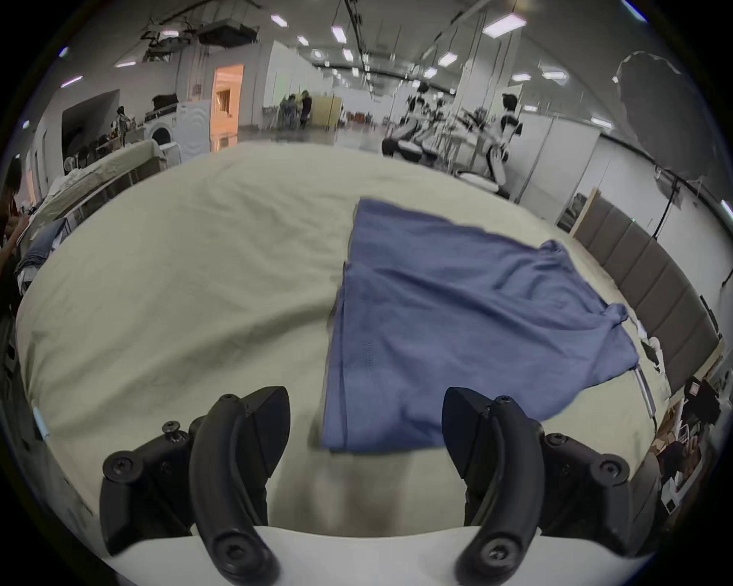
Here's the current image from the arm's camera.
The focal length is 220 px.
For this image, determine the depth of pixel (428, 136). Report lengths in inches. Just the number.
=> 152.8
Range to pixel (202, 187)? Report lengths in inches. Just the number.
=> 12.4
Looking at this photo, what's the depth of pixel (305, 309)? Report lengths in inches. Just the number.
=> 6.5
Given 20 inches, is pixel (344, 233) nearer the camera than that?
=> yes
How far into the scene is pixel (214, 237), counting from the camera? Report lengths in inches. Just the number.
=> 8.3
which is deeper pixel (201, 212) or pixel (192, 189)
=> pixel (192, 189)
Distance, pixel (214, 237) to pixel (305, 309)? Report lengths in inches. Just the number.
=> 6.3
